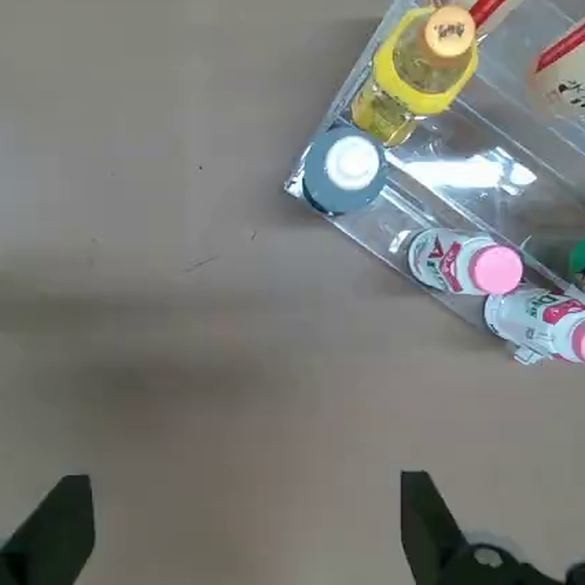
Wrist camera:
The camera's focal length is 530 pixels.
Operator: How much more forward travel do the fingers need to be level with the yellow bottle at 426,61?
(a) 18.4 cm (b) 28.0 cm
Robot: a
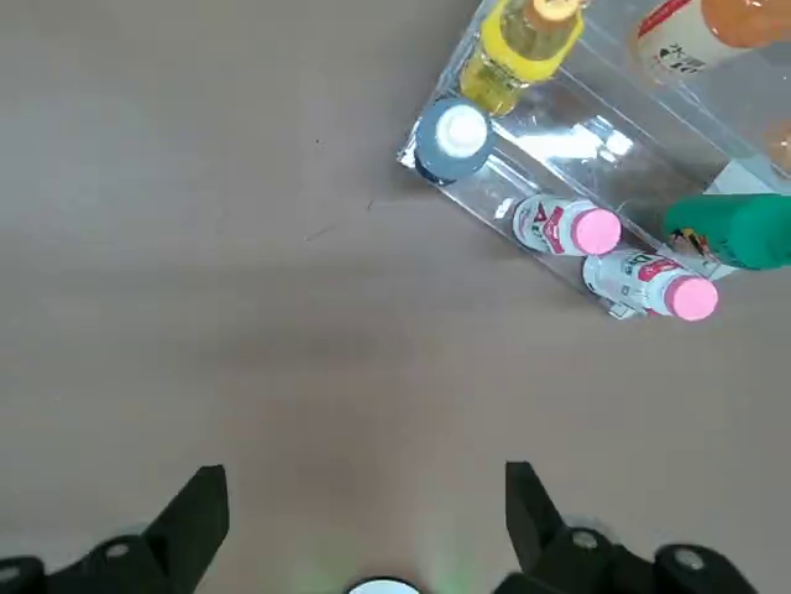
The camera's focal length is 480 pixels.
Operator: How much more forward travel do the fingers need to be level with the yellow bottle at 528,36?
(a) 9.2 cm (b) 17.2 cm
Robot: b
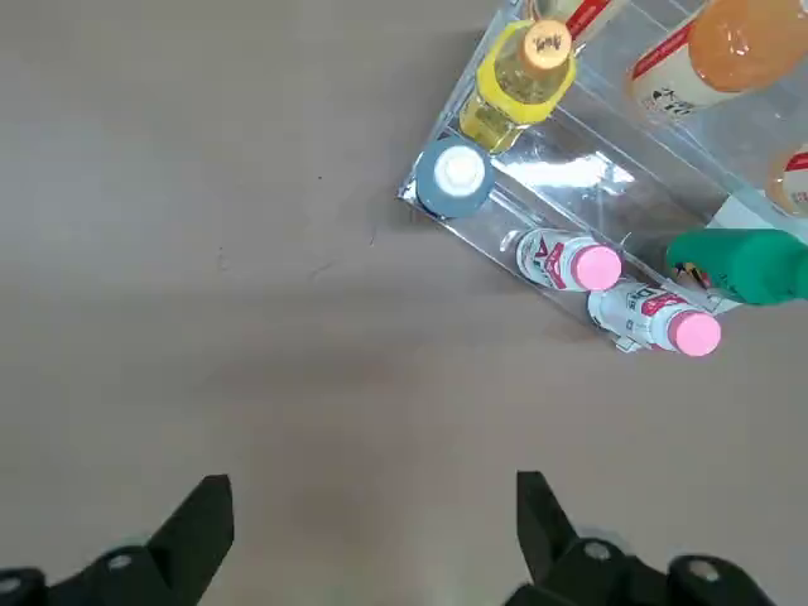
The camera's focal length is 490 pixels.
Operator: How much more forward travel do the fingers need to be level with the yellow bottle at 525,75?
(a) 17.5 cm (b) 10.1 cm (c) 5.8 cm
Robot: a
